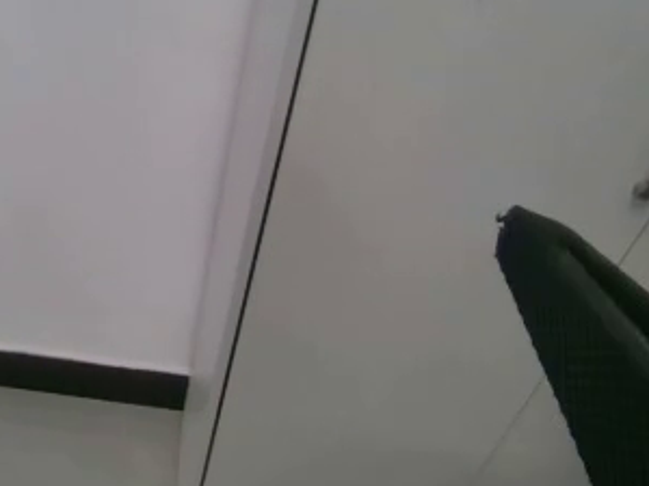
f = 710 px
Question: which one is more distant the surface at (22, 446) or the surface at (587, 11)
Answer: surface at (22, 446)

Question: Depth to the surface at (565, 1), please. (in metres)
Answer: 0.351

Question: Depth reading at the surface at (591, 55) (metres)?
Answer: 0.369

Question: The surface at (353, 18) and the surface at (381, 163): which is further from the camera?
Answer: surface at (381, 163)

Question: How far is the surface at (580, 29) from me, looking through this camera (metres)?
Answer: 0.360

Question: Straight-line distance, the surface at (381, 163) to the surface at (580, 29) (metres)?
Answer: 0.109

